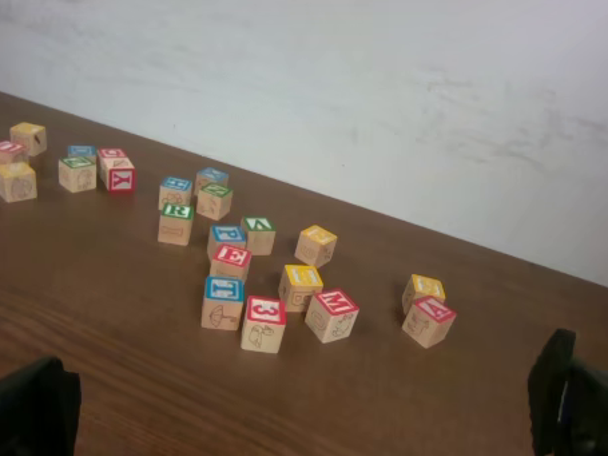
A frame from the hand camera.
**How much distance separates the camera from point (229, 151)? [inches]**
~25.6 inches

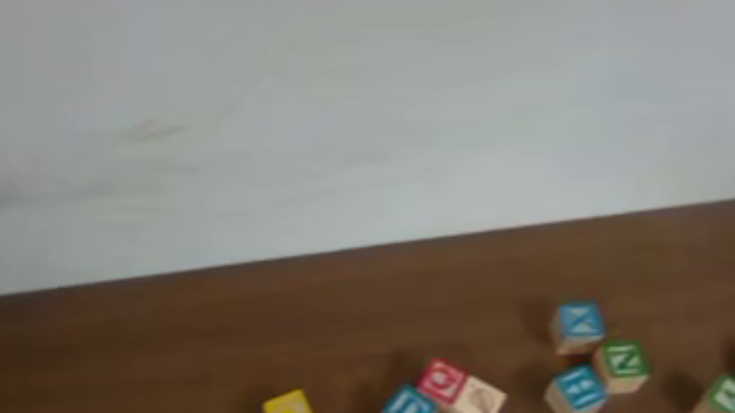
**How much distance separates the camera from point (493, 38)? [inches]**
~19.1 inches

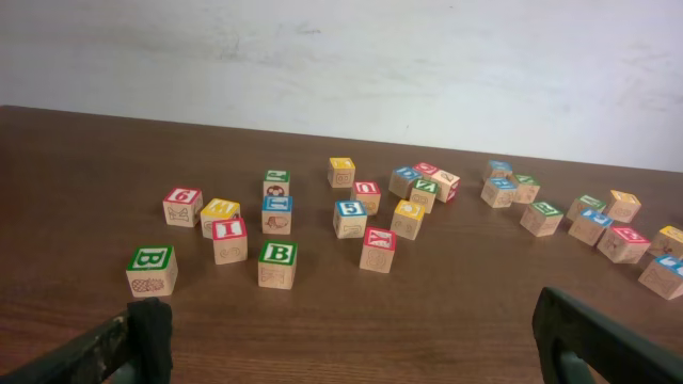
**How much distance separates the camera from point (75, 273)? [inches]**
~11.8 inches

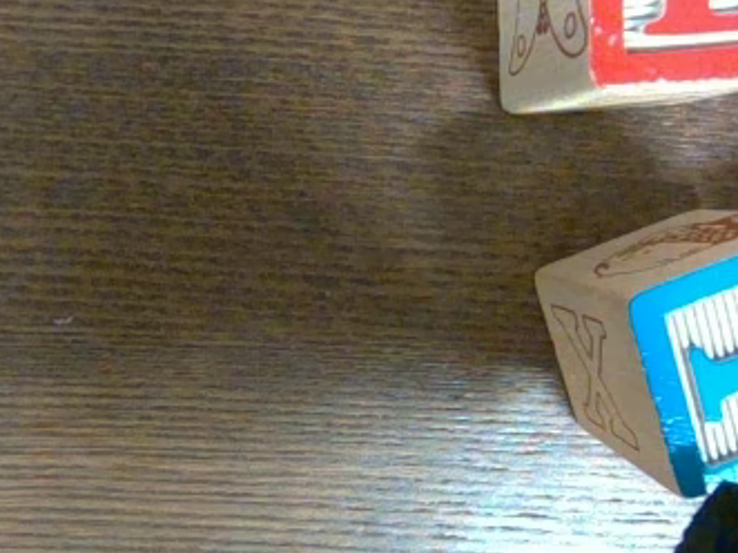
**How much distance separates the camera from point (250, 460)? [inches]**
~4.8 inches

